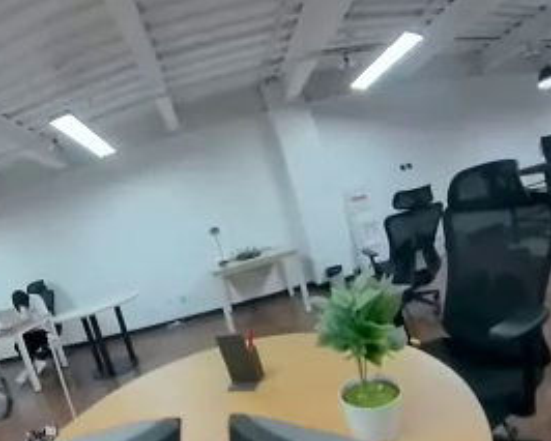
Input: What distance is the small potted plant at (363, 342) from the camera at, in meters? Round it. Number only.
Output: 0.4
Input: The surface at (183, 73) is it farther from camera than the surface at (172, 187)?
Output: Nope.
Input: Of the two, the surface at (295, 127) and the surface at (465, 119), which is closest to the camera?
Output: surface at (295, 127)
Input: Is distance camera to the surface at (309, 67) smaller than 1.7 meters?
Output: Nope.
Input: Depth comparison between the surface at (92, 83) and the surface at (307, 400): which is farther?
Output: surface at (92, 83)
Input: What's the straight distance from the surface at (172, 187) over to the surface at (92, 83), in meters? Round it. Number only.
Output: 1.8
